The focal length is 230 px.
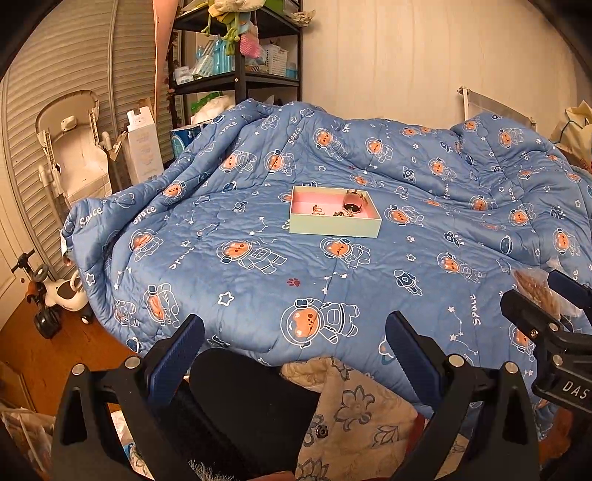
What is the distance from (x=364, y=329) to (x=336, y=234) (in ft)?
0.79

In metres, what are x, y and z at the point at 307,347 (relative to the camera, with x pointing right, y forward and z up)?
(0.016, 0.280, -0.129)

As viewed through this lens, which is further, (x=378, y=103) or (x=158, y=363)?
(x=378, y=103)

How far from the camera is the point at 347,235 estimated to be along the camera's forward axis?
0.49m

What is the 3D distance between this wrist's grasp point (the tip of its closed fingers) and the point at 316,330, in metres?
0.18

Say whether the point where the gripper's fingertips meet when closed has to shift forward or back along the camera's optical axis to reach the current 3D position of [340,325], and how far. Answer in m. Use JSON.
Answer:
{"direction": "forward", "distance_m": 0.169}

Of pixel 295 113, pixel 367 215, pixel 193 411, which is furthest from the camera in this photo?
pixel 295 113

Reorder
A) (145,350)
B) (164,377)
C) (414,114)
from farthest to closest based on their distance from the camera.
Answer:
(414,114) → (145,350) → (164,377)

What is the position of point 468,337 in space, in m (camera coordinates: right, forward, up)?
(0.278, 0.265, -0.142)

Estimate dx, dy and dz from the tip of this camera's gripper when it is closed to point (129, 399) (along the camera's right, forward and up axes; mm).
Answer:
(-52, -86, -12)

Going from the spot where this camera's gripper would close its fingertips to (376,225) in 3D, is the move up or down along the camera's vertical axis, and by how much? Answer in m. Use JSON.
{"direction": "up", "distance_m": 0.086}

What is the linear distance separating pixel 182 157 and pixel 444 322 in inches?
33.11

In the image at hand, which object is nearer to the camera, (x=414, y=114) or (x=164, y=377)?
(x=164, y=377)

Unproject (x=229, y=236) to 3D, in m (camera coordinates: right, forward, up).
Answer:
(-0.142, 0.471, 0.028)

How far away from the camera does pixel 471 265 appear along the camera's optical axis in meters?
0.41

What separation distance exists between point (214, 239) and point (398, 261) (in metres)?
0.38

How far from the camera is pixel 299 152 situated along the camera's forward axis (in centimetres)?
70.9

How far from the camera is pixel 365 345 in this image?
0.905 feet

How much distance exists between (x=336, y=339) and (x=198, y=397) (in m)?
0.21

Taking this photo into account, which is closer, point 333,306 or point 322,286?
point 333,306

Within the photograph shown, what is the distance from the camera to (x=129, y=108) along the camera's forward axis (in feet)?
3.68

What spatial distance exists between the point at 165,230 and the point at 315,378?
1.484 feet

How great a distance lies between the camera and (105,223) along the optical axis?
38.1 centimetres

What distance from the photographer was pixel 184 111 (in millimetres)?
1653

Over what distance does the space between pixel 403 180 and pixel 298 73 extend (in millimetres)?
1215

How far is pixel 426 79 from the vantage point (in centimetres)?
99.5

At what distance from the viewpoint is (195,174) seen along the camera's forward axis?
0.60 metres
